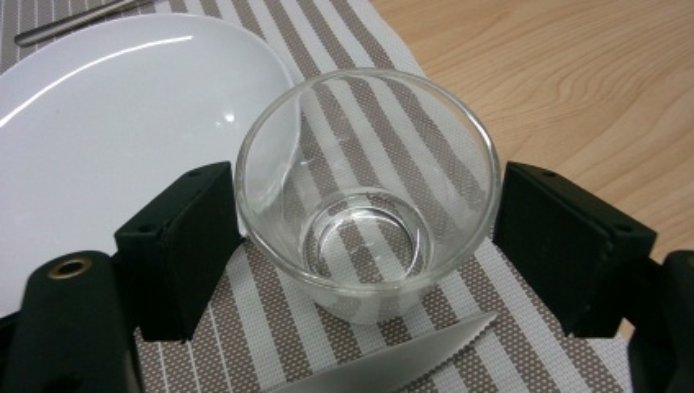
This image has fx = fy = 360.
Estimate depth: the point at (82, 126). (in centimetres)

Approx. 22.2 cm.

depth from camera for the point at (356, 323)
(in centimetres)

Approx. 15.6 cm.

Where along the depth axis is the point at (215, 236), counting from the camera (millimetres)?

Approx. 89 mm.

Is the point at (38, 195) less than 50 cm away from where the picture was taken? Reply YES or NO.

YES.

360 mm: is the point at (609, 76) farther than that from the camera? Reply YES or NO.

NO.

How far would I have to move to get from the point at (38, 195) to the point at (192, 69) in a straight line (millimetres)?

Approx. 117 mm.

